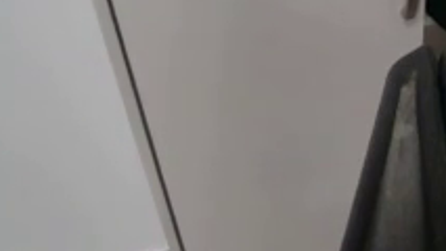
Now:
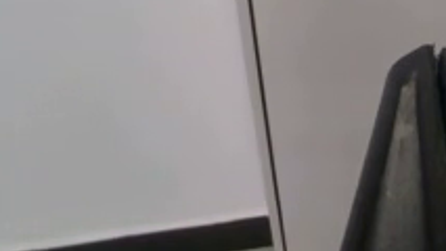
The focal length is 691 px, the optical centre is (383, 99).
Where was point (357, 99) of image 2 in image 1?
[251, 129]
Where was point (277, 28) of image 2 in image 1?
[154, 65]
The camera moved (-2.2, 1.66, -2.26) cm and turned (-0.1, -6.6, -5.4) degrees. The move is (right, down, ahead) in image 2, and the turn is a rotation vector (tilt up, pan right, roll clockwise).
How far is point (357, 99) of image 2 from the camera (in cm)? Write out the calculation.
Same point in image 1: (251, 129)
Lens distortion: small
Without the rotation = (251, 129) rotated by (0.1, 6.6, 5.4) degrees = (330, 119)
Disparity in x = 330 - 357 = -27 px
Pixels from centre = 330 - 383 = -53 px
Depth = (focal length · move right - pixels from centre · move ahead) / disparity = (691 · (-2.2) - (-53) · (-2.26)) / (-27) = (-1520.2 - 119.78) / (-27) = -1639.98 / (-27) = 60.7 cm
